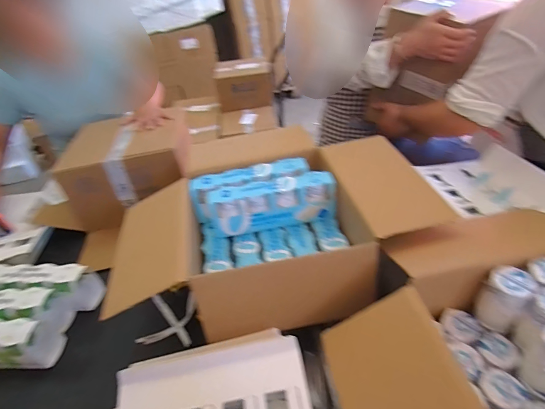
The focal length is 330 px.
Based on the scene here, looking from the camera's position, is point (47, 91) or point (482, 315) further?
point (47, 91)

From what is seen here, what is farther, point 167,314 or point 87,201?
point 87,201

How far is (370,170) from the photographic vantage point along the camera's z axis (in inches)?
27.51

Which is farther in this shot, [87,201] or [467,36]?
[87,201]

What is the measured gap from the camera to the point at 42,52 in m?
1.052

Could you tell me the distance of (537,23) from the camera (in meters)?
0.628

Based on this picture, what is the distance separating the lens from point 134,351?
2.190 feet

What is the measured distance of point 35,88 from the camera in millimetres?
1101

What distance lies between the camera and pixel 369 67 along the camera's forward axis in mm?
900

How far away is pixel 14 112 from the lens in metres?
1.094

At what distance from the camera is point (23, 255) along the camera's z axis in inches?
33.55

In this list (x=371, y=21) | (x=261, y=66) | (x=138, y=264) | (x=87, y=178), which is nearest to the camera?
(x=138, y=264)

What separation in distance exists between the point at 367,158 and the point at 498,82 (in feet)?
0.962

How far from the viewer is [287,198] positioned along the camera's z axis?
703mm

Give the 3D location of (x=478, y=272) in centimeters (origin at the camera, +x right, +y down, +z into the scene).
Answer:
(31.7, 10.4, 51.0)

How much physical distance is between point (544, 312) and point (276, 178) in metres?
0.507

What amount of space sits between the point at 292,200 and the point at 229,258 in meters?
0.180

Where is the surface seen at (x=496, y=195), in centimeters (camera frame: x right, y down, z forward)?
(50.6, -2.0, 74.8)

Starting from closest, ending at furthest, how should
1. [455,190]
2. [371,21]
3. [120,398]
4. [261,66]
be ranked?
[120,398] → [455,190] → [371,21] → [261,66]

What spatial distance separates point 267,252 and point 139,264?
9.86 inches

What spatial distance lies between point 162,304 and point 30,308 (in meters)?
0.262

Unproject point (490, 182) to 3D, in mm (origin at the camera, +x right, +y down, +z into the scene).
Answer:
(517, -52, 786)

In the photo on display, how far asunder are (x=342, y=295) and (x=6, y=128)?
3.880 ft
